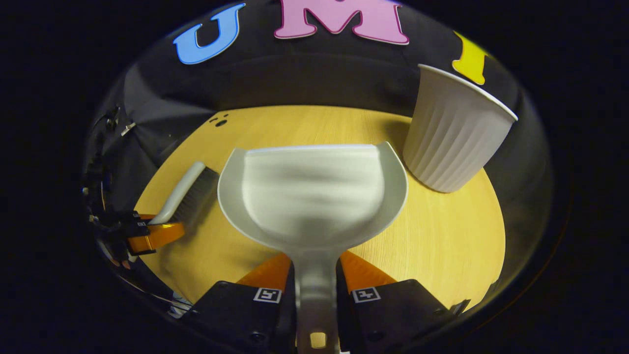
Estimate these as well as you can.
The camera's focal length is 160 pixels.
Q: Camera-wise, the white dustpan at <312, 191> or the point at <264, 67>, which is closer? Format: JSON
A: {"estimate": "white dustpan at <312, 191>"}
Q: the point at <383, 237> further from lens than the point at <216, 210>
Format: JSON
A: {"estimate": false}
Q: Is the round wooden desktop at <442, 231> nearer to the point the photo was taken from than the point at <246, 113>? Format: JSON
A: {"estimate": true}
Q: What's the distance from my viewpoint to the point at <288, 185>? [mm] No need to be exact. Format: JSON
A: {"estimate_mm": 190}
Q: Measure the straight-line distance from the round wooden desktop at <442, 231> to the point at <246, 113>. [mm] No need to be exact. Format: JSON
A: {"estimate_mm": 673}
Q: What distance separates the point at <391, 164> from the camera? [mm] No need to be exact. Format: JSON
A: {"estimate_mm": 174}
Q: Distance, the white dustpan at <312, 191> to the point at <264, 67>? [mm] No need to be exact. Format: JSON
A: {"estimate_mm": 465}
